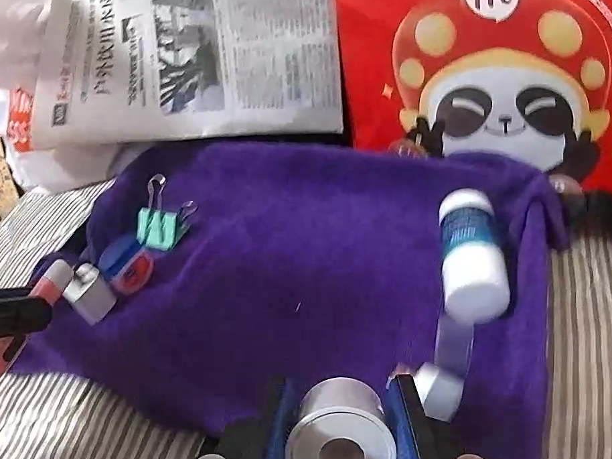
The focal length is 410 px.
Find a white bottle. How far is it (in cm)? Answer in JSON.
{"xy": [475, 265], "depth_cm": 20.8}
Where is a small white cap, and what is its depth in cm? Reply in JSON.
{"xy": [438, 386], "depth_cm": 17.9}
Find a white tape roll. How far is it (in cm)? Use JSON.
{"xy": [341, 444], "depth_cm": 9.9}
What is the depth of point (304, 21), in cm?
24.4
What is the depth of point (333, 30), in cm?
24.4
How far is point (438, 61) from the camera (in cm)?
23.4
